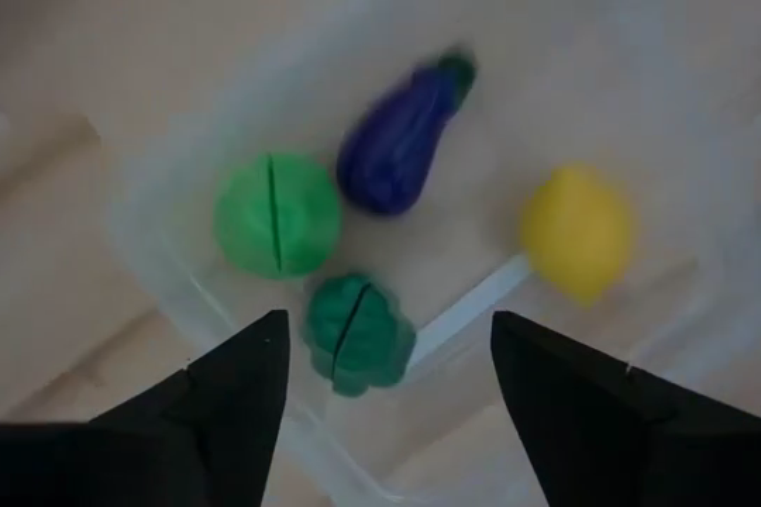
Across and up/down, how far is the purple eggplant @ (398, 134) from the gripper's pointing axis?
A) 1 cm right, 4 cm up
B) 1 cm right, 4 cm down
A)
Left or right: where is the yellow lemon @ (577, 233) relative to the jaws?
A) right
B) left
A)
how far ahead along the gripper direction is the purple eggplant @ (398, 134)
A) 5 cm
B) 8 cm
B)
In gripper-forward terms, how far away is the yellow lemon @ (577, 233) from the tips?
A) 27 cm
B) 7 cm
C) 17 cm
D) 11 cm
B)
